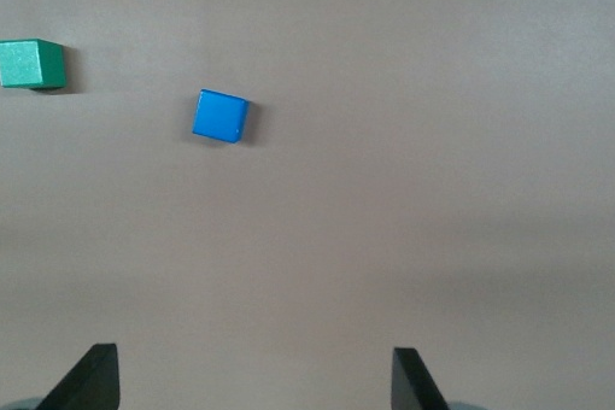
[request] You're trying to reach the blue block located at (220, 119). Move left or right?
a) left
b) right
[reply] a
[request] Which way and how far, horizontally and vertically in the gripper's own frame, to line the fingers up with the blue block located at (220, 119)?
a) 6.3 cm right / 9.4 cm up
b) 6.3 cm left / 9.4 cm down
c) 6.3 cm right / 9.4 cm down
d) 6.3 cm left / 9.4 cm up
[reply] d
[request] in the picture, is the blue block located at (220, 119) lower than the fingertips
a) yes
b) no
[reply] b
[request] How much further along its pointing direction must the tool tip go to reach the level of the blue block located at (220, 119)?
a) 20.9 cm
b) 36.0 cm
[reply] b
